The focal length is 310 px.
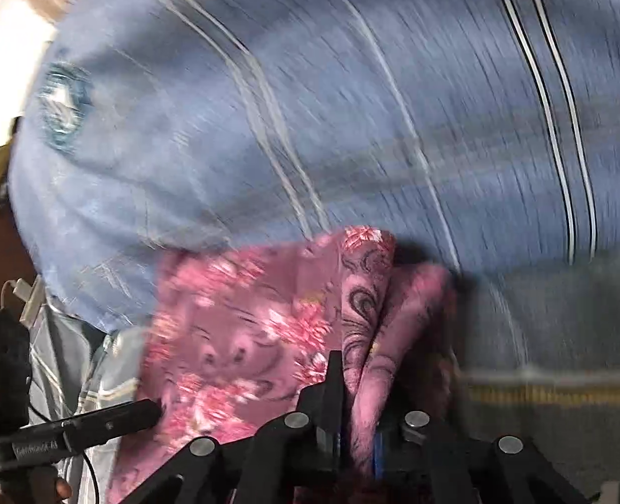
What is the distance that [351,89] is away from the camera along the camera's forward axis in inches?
5.06

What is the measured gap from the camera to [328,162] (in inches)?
5.98

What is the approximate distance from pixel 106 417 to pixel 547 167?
29.5 cm

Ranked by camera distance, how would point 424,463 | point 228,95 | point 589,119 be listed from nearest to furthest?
point 424,463, point 589,119, point 228,95

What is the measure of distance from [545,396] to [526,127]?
12.0 centimetres

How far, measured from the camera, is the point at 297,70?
0.438 ft

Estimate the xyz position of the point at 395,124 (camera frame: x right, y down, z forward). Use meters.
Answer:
(0.037, -0.059, 0.128)

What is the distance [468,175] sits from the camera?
4.89 inches

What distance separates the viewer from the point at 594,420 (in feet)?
0.239

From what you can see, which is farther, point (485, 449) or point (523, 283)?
point (523, 283)

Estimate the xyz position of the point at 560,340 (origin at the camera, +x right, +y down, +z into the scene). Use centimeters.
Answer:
(11.9, 4.1, 10.7)

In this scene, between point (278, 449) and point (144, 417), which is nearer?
point (278, 449)

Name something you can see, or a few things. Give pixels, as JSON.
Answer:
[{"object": "pink cloth", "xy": [245, 337]}]

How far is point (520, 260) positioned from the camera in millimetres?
131

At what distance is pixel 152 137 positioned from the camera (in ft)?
0.636

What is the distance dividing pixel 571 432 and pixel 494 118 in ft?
0.464

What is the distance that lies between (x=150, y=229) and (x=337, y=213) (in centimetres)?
17.1

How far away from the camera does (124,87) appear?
0.180 m
